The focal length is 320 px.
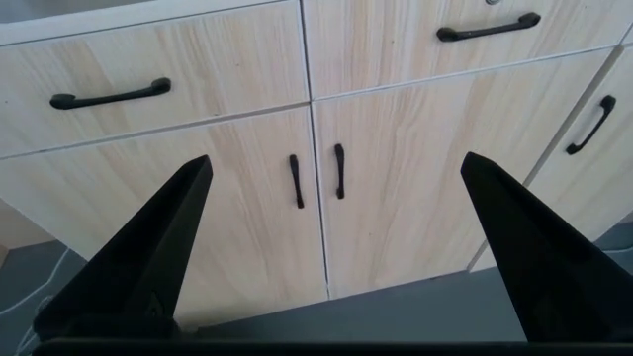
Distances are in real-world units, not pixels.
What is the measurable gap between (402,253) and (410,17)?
651 mm

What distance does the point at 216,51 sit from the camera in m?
0.316

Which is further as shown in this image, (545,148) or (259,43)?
(545,148)

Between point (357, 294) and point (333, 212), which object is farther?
point (357, 294)

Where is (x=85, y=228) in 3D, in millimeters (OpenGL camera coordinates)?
(-353, -80, -503)

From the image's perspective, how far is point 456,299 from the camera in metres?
1.022

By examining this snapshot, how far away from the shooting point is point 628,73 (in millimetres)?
512

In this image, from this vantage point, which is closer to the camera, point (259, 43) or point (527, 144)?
point (259, 43)

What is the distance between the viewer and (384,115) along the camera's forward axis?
444 mm

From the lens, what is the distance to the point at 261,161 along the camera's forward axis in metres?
0.459

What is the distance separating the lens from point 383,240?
77.0cm

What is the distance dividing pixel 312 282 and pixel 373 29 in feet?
2.343

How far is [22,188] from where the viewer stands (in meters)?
0.407

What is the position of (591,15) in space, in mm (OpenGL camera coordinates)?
(352, 205, -407)

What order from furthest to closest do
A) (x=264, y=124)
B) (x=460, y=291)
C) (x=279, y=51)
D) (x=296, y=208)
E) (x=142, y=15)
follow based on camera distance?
(x=460, y=291) → (x=296, y=208) → (x=264, y=124) → (x=279, y=51) → (x=142, y=15)

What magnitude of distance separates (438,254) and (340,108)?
68.7 centimetres

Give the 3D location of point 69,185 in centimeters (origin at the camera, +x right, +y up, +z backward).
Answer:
(-31.4, -1.0, -41.8)

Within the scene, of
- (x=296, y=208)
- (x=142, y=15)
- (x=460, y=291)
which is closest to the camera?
(x=142, y=15)

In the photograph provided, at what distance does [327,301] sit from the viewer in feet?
3.467

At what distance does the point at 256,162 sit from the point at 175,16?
0.217 meters

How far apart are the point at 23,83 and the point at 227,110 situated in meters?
0.185

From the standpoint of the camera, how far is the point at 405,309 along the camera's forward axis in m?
1.022
